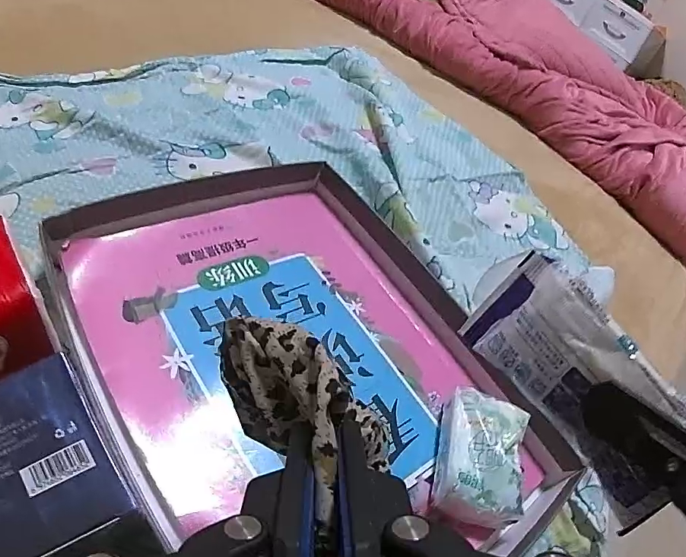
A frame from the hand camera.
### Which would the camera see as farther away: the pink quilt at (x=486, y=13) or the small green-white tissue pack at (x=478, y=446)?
the pink quilt

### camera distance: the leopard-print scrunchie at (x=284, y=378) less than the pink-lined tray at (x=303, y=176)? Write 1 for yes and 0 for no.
1

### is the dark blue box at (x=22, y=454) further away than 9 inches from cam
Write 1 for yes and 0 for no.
0

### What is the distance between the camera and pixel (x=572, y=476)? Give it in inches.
approximately 10 inches

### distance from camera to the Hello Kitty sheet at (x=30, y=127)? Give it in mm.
approximately 341 millimeters

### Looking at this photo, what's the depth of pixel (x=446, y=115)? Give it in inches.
approximately 24 inches

